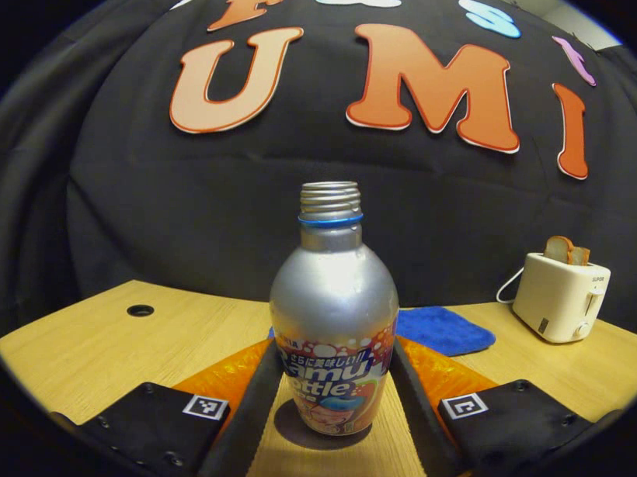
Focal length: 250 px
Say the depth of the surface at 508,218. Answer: 436 millimetres
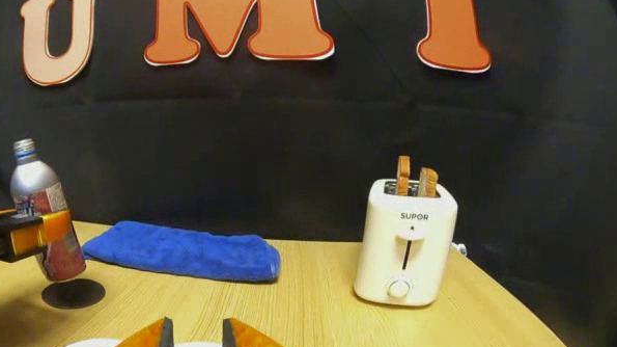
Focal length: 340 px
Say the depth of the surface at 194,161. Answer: 710 millimetres
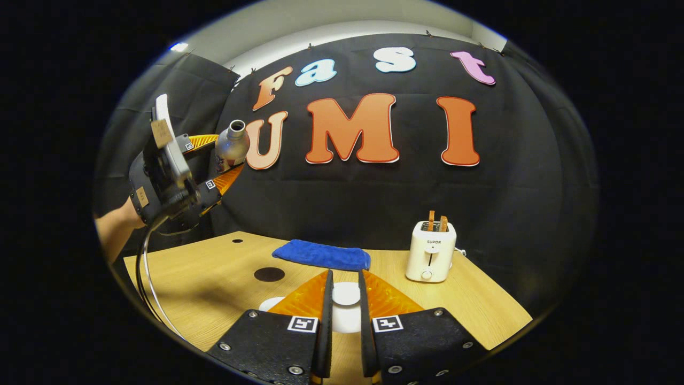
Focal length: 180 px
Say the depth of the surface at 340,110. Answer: 697 millimetres
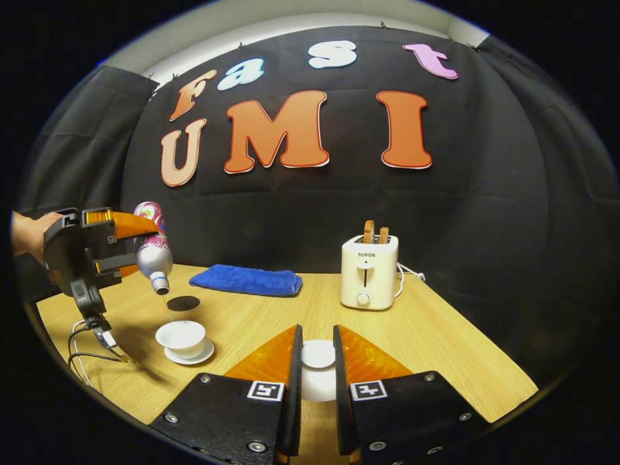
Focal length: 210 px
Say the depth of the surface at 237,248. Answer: 816 millimetres
